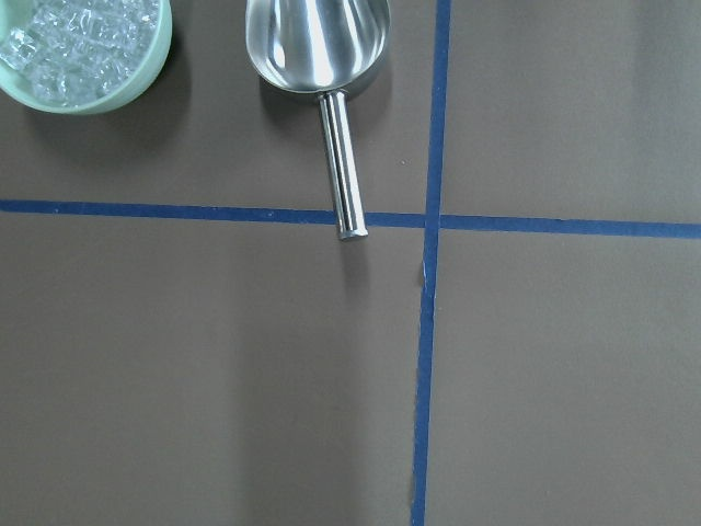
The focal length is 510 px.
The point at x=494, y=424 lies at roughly 0.357 m from the camera.
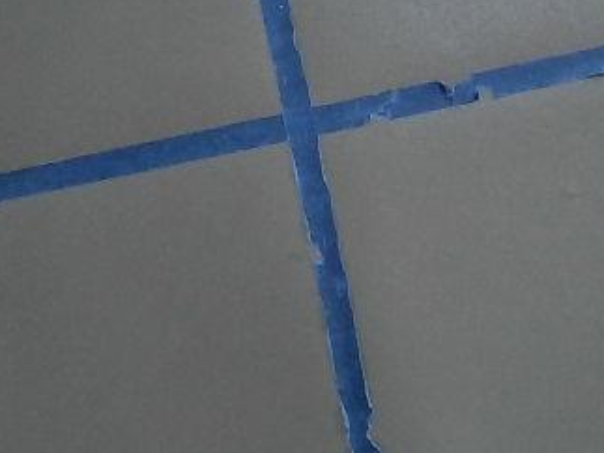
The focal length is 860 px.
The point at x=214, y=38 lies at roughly 0.298 m from the camera.
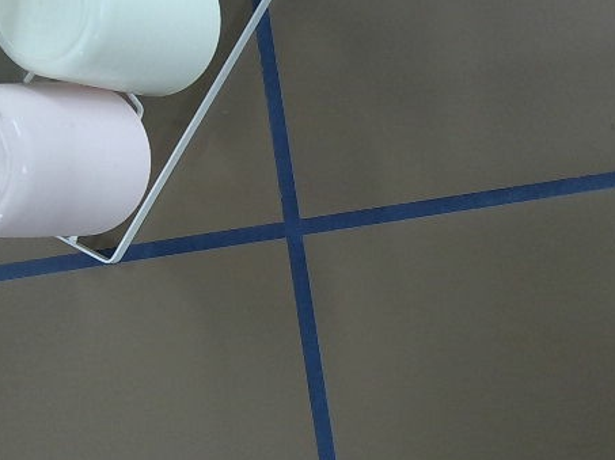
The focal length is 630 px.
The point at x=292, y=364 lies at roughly 0.383 m from the camera.
